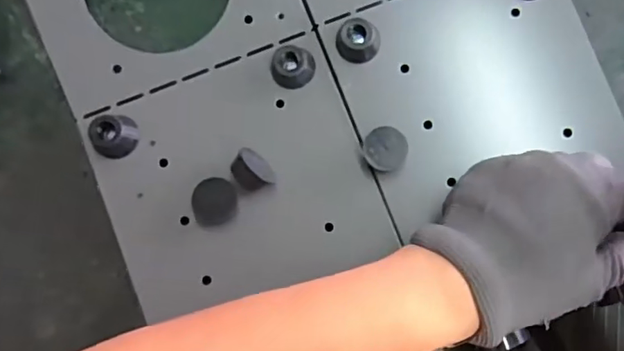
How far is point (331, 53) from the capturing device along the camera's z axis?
335 mm

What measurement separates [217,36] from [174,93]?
0.043m

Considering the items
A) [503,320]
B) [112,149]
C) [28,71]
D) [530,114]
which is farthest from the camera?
[28,71]

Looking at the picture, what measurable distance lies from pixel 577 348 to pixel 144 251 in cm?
35.1

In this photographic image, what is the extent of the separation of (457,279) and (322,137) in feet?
0.429

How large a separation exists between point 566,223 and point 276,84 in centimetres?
19.0

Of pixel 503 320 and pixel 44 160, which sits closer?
pixel 503 320

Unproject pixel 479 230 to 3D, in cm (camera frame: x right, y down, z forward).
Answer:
(7.9, 2.5, 24.1)

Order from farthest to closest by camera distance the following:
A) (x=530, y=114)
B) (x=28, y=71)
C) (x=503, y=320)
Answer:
(x=28, y=71)
(x=530, y=114)
(x=503, y=320)

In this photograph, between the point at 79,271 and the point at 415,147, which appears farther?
the point at 79,271

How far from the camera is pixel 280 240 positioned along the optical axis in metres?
0.322

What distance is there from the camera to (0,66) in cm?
39.0

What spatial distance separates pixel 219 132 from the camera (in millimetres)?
343

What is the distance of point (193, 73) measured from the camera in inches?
13.89

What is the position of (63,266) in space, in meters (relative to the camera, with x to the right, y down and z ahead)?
(-0.142, 0.057, 0.359)

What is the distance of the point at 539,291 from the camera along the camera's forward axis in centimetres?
22.9

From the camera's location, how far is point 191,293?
12.74 inches

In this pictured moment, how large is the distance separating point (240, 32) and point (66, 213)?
15.2cm

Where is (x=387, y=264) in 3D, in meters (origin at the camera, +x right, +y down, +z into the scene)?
(0.036, 0.042, 0.249)

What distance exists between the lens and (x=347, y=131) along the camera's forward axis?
0.325 m

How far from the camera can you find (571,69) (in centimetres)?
30.5

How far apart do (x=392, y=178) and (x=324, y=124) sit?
2.04 inches

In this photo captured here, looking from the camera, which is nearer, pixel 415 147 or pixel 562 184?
pixel 562 184
